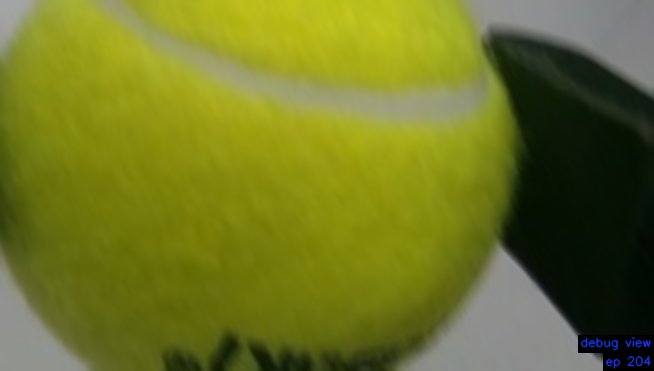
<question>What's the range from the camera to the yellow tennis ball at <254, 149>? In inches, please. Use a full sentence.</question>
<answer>From the viewpoint of this photo, the yellow tennis ball at <254, 149> is 3.0 inches away.</answer>
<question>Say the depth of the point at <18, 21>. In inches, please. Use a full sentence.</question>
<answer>The point at <18, 21> lies at roughly 10.3 inches from the camera.</answer>
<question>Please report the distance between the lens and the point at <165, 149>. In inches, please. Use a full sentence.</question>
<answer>Along the camera's viewing axis, the point at <165, 149> is 3.0 inches out.</answer>
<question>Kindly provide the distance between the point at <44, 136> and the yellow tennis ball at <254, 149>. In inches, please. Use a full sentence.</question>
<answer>distance from the point at <44, 136> to the yellow tennis ball at <254, 149> is roughly 1.1 inches</answer>
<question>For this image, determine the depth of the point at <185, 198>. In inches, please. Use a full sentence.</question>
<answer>The distance between the lens and the point at <185, 198> is 3.1 inches.</answer>
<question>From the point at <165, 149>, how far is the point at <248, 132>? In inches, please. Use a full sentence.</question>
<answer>The Euclidean distance from the point at <165, 149> to the point at <248, 132> measures 0.4 inches.</answer>
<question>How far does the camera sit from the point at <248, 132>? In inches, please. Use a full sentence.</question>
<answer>The distance between the lens and the point at <248, 132> is 3.0 inches.</answer>
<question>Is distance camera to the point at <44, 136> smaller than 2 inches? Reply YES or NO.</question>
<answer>NO.</answer>
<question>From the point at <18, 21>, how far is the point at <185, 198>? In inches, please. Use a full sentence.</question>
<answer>Measured point to point, the point at <18, 21> and the point at <185, 198> are 8.8 inches apart.</answer>
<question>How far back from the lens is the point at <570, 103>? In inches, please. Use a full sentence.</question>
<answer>The point at <570, 103> sits 3.8 inches from the camera.</answer>
